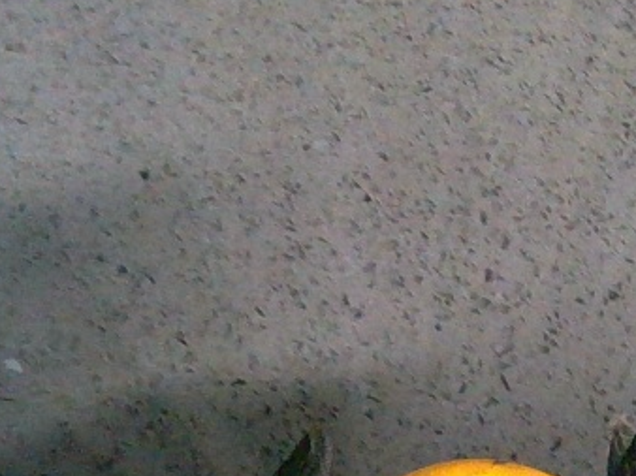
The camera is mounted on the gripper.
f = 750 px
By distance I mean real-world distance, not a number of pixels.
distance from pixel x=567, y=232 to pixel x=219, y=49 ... 0.114 m.
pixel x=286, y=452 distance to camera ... 0.156 m.
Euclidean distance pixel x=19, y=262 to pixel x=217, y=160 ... 0.054 m.
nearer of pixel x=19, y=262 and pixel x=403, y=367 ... Pixel x=403, y=367.
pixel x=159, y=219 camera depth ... 0.193 m.
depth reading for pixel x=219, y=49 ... 0.227 m.
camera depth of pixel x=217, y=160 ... 0.203 m.
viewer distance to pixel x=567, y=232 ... 0.181 m.
